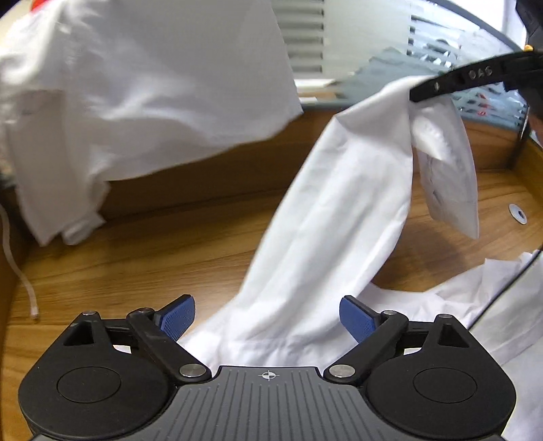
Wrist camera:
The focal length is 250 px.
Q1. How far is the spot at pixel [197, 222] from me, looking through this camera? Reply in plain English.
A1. Along the camera's viewing axis, the spot at pixel [197, 222] is 0.350 meters out.

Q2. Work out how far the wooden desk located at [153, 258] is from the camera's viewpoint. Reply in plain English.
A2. The wooden desk located at [153, 258] sits 0.310 meters from the camera.

